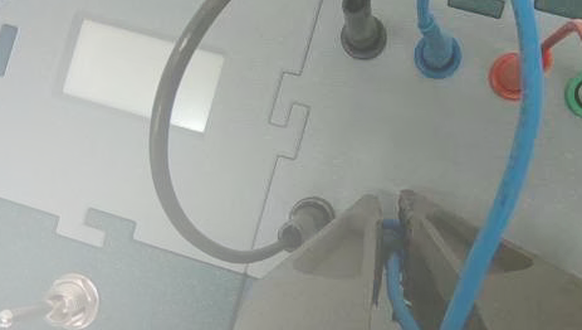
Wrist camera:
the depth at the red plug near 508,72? 146 millimetres
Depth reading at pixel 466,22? 150 millimetres
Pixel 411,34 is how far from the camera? 154 millimetres
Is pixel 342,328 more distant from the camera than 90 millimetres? no
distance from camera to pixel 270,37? 163 millimetres
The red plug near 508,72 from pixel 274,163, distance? 74 millimetres
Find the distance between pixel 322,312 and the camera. 78 millimetres
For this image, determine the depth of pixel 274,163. 163 millimetres
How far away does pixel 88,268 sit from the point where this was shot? 176 millimetres
